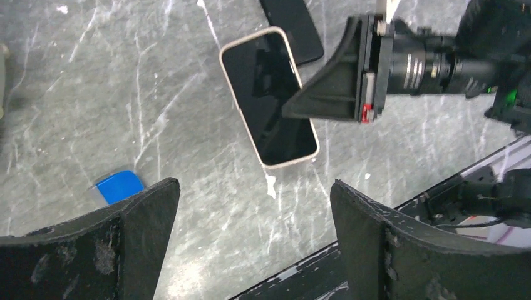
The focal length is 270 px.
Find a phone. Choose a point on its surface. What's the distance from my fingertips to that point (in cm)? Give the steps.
Where the fingertips would meet: pixel (253, 183), depth ≈ 14.9 cm
Phone: pixel (257, 62), depth ≈ 29.2 cm
Forward = object depth - fingertip depth = 29.2 - 14.9 = 14.3 cm
Right of the fingertips ≈ -0.2 cm
Down from the fingertips ≈ -11.4 cm
Straight-line distance = √(forward² + right² + down²) = √(14.3² + (-0.2)² + (-11.4)²) = 18.3 cm
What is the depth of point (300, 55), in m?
0.44
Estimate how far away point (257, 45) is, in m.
0.29
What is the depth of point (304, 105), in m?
0.29
